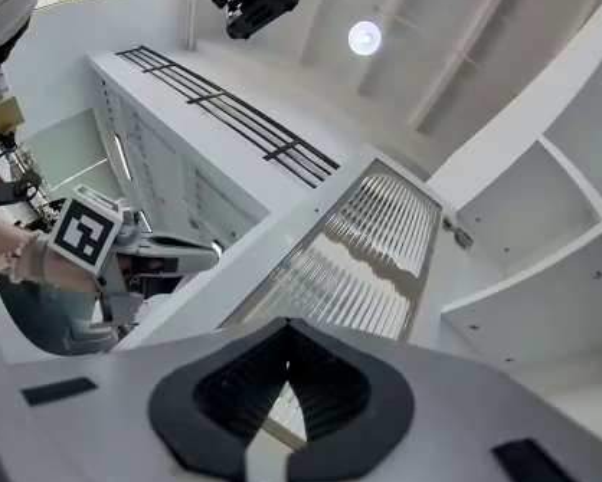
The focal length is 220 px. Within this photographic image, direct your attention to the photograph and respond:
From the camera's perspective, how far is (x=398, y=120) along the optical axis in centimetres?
370.6

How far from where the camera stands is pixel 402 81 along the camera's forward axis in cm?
315.4

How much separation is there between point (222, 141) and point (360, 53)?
2613 mm

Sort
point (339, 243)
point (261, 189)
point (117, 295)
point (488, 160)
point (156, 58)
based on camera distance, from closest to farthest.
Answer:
1. point (117, 295)
2. point (339, 243)
3. point (488, 160)
4. point (261, 189)
5. point (156, 58)

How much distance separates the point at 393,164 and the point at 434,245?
0.784 feet

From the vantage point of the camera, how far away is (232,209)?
2.586 metres

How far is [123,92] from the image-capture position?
7.063 ft

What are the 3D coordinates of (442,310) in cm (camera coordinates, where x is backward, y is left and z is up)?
(-32.6, -23.6, -12.0)

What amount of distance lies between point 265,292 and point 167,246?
134 mm

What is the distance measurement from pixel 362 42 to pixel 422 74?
1.320 metres

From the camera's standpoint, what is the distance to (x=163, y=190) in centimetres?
340.1

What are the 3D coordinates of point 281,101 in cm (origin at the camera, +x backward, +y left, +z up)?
(-330.2, 32.8, 242.8)

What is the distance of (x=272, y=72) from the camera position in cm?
351.8

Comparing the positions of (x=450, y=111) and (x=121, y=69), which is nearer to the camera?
(x=121, y=69)

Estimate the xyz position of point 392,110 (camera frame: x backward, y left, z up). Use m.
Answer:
(-3.619, -1.827, 2.523)

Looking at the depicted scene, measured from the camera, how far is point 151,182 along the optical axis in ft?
11.836

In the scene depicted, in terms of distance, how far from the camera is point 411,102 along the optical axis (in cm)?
334.6

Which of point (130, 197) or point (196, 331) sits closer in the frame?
point (196, 331)

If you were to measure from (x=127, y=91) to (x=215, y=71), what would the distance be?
6.158 ft

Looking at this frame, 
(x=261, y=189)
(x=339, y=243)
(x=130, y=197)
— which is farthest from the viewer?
(x=130, y=197)

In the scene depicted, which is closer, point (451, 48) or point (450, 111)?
point (451, 48)

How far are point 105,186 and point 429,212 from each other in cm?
709.0

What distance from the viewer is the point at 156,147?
2.669m
